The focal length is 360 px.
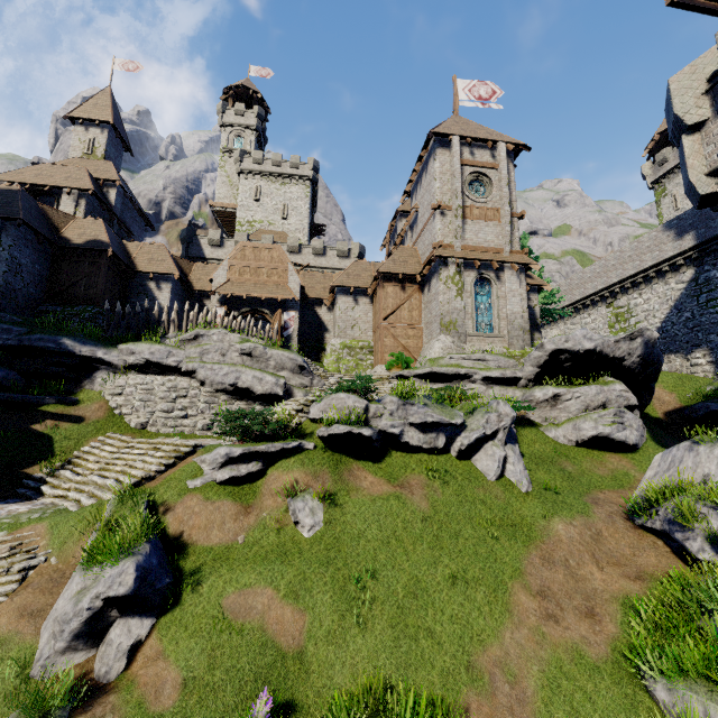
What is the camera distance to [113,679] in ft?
21.9

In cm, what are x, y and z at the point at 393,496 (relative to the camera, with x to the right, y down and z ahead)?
(105, 421, 1100)

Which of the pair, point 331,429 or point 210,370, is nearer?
point 331,429

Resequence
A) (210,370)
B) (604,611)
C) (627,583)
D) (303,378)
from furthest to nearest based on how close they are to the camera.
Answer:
(303,378) → (210,370) → (627,583) → (604,611)

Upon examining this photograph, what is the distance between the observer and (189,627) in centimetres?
745

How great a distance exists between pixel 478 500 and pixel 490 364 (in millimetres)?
10158

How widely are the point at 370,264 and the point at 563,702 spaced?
27640mm

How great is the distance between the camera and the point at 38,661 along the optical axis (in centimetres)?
654

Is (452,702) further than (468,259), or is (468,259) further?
(468,259)

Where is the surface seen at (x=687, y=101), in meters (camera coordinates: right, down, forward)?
(9.56, -7.50, 10.46)

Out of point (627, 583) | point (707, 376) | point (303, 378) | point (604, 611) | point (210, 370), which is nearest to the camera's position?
point (604, 611)

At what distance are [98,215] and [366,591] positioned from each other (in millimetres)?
32577

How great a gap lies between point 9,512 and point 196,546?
5.72 m

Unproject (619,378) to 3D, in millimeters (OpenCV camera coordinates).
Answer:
(13226, 995, 18203)

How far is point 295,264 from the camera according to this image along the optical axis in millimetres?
42188

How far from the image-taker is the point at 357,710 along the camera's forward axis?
259 inches

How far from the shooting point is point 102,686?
257 inches

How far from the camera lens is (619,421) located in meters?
15.7

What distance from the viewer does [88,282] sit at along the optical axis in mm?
22359

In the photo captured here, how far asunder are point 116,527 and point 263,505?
350cm

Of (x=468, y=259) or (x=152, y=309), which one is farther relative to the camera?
(x=152, y=309)

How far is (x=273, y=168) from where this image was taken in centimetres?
5053

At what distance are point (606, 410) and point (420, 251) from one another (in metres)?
16.5
